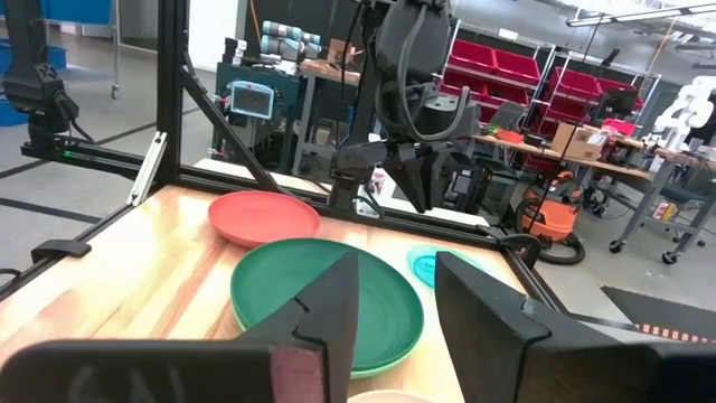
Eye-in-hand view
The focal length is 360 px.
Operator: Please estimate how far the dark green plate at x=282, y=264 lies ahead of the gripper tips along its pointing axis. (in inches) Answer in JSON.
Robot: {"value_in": 14.1}
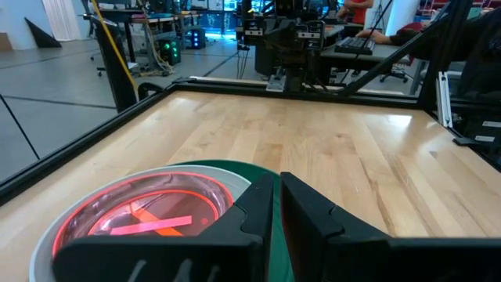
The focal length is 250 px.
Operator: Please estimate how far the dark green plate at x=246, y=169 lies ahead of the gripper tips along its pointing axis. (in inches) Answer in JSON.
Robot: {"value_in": 8.4}
